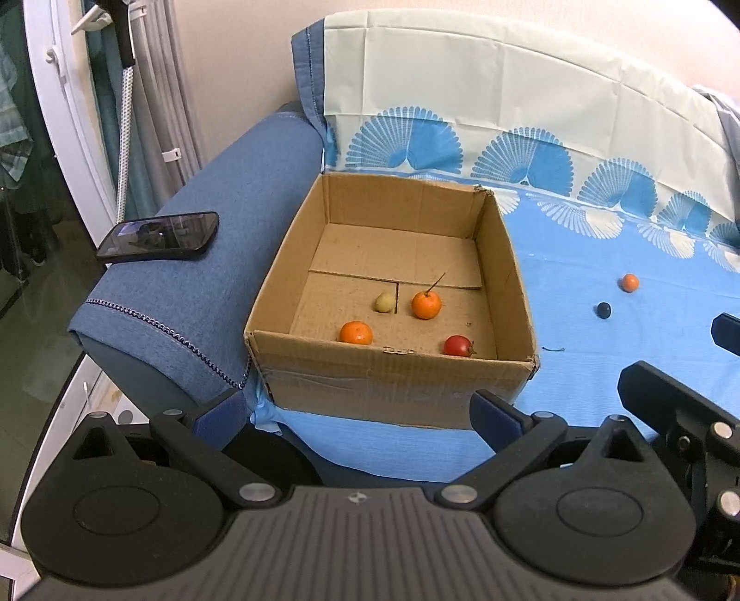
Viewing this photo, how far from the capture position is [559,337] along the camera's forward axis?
457mm

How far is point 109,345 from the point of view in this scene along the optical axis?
262 millimetres

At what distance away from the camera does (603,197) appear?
0.69 metres

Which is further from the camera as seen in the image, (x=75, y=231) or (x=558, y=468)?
(x=75, y=231)

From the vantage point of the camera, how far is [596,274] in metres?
0.55

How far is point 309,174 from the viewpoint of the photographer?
61.4 cm

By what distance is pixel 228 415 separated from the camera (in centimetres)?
12.2

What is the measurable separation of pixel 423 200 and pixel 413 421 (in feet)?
1.14

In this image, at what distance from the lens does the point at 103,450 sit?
0.07 m

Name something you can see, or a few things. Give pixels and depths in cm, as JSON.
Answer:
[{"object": "pale yellow-green fruit", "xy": [384, 303], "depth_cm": 46.0}, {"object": "sofa armrest", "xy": [225, 216], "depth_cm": 40.8}, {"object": "small orange fruit", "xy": [630, 282], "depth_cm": 50.5}, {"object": "blue cloth", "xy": [578, 258], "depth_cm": 57.7}, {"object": "red fruit", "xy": [458, 345], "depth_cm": 39.0}, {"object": "stemmed orange fruit", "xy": [425, 304], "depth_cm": 43.5}]

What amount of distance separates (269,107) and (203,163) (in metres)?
0.31

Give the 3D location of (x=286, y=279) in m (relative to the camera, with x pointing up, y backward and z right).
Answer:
(0.037, -0.417, -0.090)

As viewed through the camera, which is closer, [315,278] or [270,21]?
[315,278]

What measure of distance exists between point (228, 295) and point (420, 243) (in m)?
0.33

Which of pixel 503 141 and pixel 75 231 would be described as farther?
pixel 75 231

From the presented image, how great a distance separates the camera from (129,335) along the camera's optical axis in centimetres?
27.0

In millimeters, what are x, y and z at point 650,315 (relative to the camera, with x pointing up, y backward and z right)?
(-11, -474, 542)

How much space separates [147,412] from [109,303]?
0.16 meters
